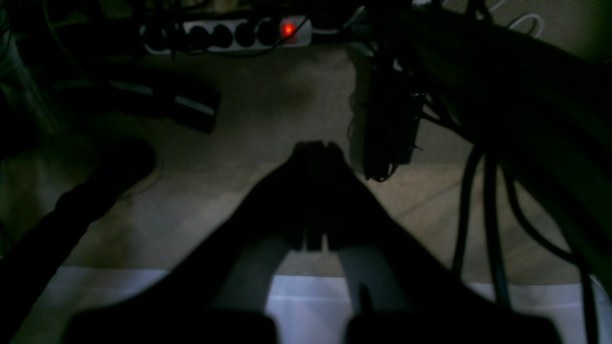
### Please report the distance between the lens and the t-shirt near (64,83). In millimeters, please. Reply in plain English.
I can't tell, because I don't see any t-shirt.

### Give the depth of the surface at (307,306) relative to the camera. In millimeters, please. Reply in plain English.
Around 1046 millimeters.

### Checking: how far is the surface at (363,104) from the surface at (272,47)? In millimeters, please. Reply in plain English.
Roughly 269 millimeters in a straight line.

